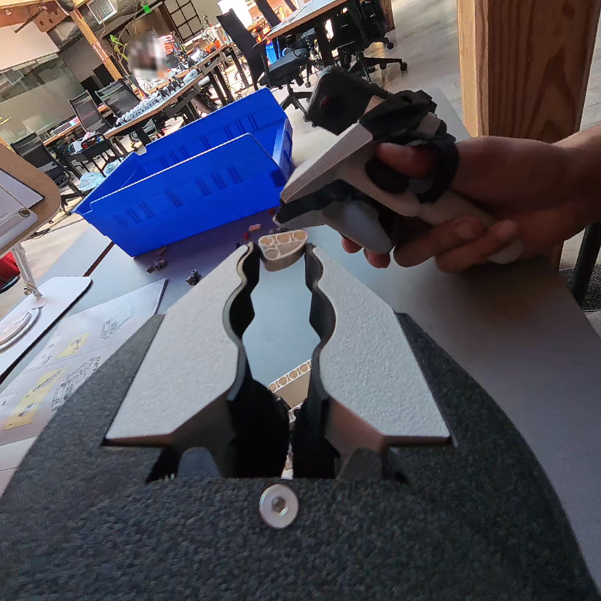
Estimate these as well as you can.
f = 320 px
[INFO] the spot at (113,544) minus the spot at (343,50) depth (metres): -2.85
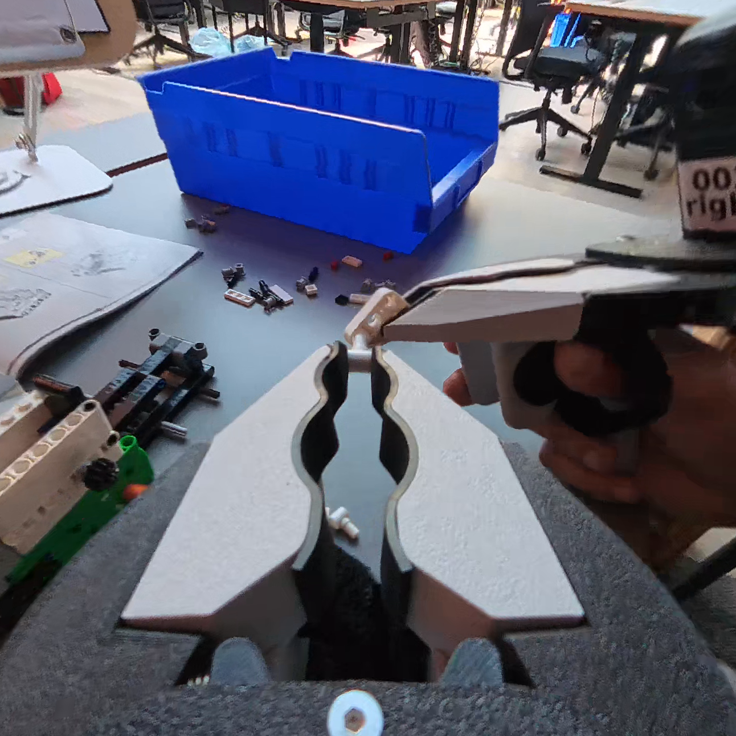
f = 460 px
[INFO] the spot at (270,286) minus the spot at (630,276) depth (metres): 0.20
